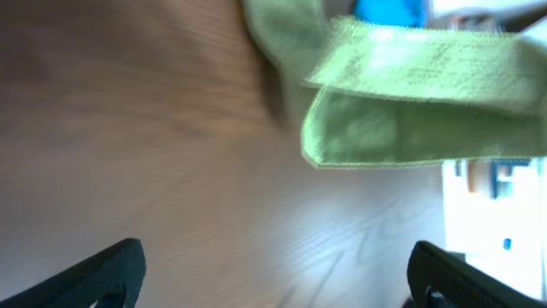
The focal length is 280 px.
From this vantage point, how far off is point column 151, row 254 in centimetres?
Answer: 20.4 centimetres
Figure out whether point column 219, row 75 or point column 30, row 187 is nearer the camera.
Answer: Point column 30, row 187
Let me know the depth of point column 213, row 184. [centimetres]
Answer: 24.5 centimetres
If I'm looking through this camera, how far away is point column 262, row 62 in centimetres?
Answer: 29.1 centimetres
Along the viewing direction, how far away is point column 68, row 105 in centimetres?
Answer: 16.8 centimetres
Let me know whether point column 366, row 288 is farther from the camera than 20 centimetres.
Answer: Yes
Estimate the real-world distance between point column 366, row 288 and point column 151, row 254. [centimetres]
Answer: 38.4 centimetres
Any idea how far point column 219, row 75 is from point column 30, row 187 in centimetres?
Answer: 15.6 centimetres
